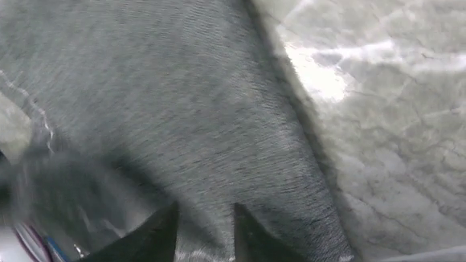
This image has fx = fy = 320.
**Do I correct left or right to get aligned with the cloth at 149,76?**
Left.

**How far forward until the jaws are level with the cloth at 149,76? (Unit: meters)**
0.072 m.

